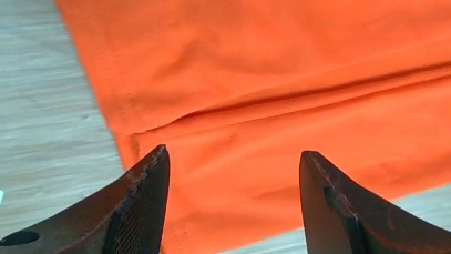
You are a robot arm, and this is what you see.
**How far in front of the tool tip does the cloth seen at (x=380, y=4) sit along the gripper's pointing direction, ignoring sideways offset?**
10.5 cm

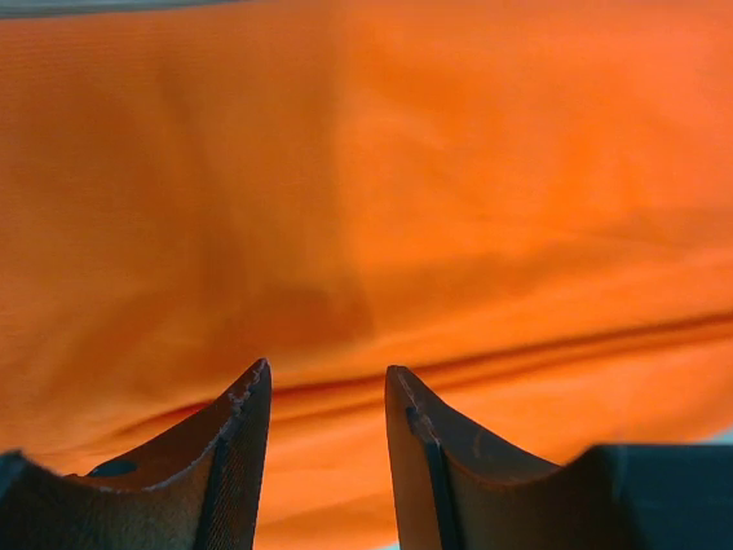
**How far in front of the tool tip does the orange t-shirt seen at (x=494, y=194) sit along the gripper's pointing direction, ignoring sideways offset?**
5.5 cm

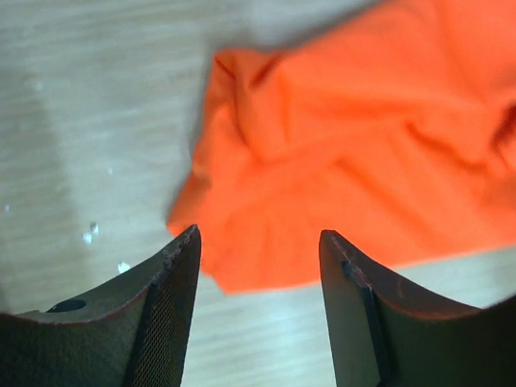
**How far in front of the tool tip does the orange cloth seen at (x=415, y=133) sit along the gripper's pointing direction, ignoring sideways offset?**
14.3 cm

